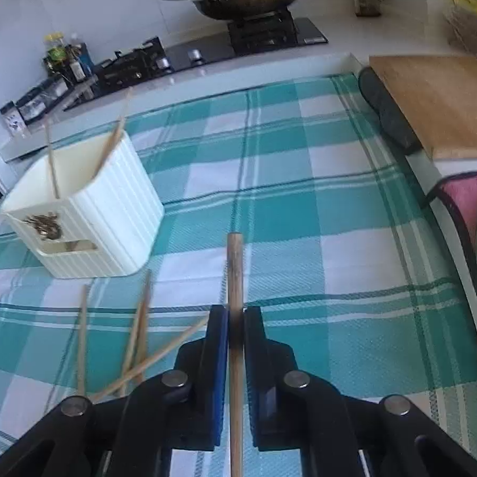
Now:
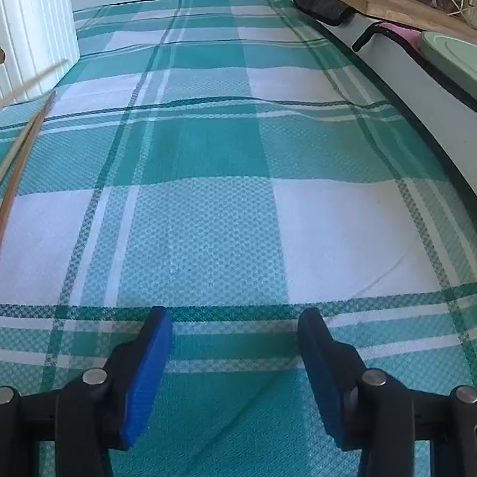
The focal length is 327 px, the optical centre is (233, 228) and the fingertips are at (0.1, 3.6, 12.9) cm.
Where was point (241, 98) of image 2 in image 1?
[315, 297]
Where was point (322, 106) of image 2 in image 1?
[386, 295]
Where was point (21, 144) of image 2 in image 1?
[136, 341]
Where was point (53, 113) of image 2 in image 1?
[155, 302]
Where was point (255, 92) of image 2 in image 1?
[328, 281]
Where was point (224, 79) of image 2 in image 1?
[301, 262]
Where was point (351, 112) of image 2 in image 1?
[410, 303]
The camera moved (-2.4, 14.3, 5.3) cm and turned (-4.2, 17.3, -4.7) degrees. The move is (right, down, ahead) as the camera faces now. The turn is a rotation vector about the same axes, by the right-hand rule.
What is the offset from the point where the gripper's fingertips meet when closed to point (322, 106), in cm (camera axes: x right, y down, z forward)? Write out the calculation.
In image 1: (386, 295)
Lens distortion: too large to triangulate
Depth ≈ 23.8 cm
Right of the camera ≈ 7.0 cm
Down from the camera ≈ -9.6 cm
From the fingertips = (right, down, depth) − fingertips = (7.0, -9.6, 23.8) − (0.1, 3.6, 12.9) = (6.9, -13.2, 10.9) cm
Would closing now pinch that exact spot? no
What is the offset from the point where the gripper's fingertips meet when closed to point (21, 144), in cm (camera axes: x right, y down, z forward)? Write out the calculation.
In image 1: (136, 341)
Lens distortion: too large to triangulate
Depth ≈ 20.4 cm
Right of the camera ≈ -16.0 cm
Down from the camera ≈ -6.3 cm
From the fingertips = (right, down, depth) − fingertips = (-16.0, -6.3, 20.4) − (0.1, 3.6, 12.9) = (-16.1, -9.9, 7.5) cm
Would closing now pinch that exact spot? no
